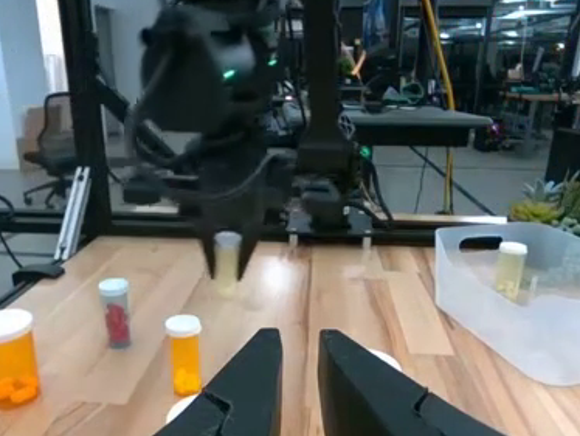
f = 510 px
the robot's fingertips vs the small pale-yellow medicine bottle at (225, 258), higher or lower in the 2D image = lower
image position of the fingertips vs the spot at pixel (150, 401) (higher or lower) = higher
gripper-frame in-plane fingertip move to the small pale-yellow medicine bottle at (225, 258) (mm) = left 42 / down 105
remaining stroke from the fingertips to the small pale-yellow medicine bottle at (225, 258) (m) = 0.340
